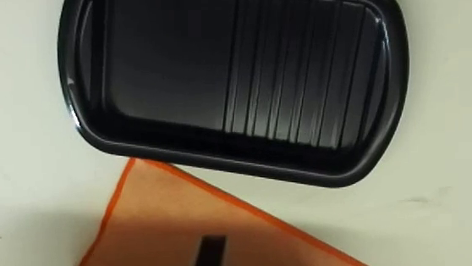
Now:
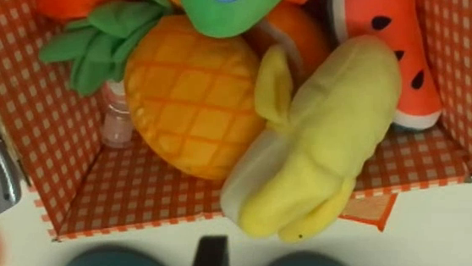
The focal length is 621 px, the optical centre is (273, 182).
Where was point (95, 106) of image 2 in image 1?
out of view
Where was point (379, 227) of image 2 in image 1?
out of view
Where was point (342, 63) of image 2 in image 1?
out of view
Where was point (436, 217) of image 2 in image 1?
out of view
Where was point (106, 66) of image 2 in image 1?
out of view
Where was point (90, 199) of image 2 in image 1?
out of view
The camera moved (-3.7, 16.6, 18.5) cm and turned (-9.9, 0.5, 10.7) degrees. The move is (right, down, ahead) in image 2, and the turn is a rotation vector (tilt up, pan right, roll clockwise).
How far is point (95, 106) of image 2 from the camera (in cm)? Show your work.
Same point in image 1: out of view, so can't triangulate
Depth by eye ≈ 42.0 cm
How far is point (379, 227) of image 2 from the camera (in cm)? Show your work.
Same point in image 1: out of view, so can't triangulate
Depth by eye ≈ 49.1 cm
